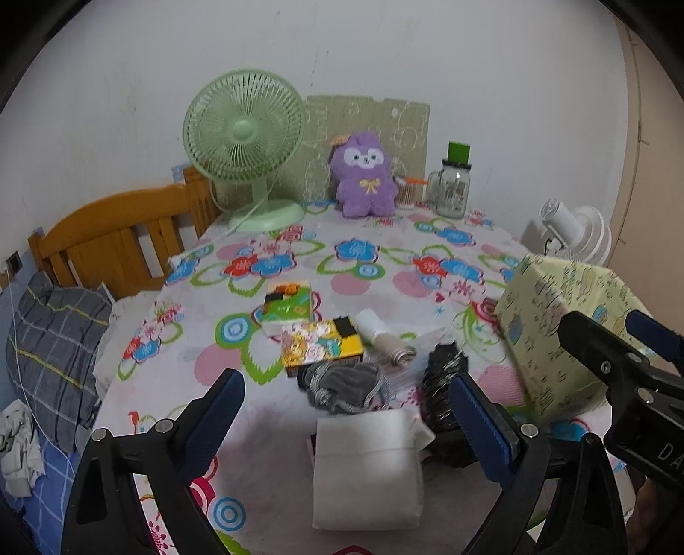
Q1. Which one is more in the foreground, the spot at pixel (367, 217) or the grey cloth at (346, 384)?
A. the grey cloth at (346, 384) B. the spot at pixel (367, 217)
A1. A.

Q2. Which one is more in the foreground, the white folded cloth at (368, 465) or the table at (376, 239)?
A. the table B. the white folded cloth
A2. B.

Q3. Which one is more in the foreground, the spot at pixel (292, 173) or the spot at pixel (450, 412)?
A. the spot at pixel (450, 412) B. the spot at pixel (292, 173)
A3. A.

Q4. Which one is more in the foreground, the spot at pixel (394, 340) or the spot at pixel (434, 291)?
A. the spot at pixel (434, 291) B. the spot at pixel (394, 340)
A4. B.

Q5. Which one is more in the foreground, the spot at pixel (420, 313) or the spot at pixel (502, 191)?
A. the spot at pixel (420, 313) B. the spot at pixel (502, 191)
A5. A.

